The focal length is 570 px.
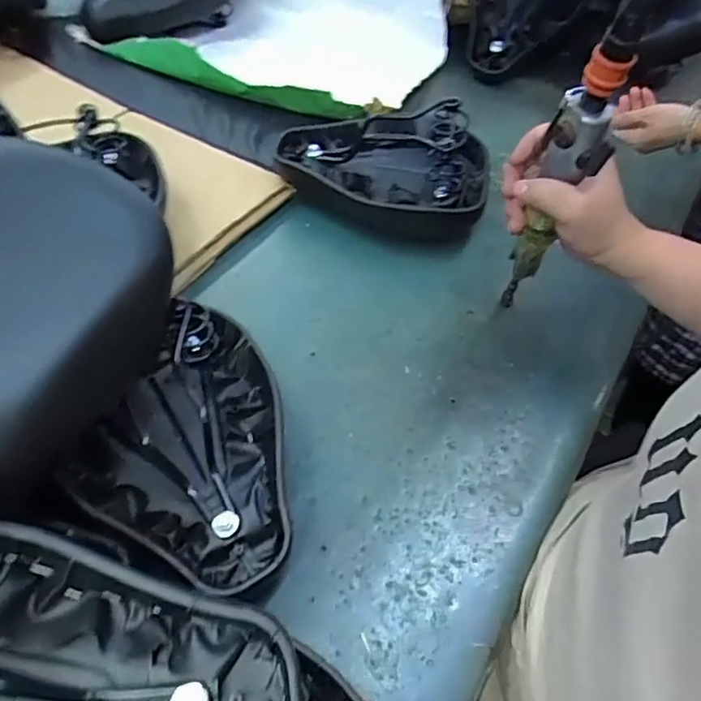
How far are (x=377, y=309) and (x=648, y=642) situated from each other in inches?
17.88

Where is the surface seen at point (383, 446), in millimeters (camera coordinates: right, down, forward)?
(31, 90, 529)

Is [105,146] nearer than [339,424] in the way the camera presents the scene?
No

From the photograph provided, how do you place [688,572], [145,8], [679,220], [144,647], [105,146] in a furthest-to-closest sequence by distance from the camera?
[145,8]
[679,220]
[105,146]
[144,647]
[688,572]

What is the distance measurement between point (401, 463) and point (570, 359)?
0.225 metres

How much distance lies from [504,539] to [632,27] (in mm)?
389

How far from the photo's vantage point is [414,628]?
0.436 m

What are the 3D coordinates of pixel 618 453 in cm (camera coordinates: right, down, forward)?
(28.7, 11.0, 60.5)

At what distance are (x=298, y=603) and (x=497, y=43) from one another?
0.892 m

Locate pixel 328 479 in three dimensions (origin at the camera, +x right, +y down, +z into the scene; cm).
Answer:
(-2.0, 11.5, 50.6)

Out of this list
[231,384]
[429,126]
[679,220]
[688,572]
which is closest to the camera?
[688,572]

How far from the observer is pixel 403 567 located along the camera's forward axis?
46.4 centimetres

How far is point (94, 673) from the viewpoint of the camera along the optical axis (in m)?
0.266

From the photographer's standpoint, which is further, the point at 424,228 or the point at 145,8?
the point at 145,8

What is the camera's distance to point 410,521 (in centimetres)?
48.8

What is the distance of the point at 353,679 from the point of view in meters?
0.414

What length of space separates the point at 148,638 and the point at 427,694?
0.240 meters

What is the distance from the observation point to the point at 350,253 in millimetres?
696

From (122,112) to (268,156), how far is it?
22.0 cm

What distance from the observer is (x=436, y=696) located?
41.1 cm

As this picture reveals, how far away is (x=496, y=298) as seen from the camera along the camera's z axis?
2.105 feet

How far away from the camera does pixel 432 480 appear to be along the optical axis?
1.674 ft

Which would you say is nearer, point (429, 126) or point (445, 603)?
point (445, 603)
